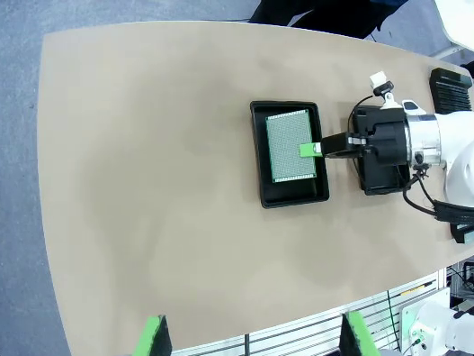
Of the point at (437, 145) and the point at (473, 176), the point at (437, 145) is lower.
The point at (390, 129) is 7.4 in above the work surface.
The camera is 21.4 in above the work surface.
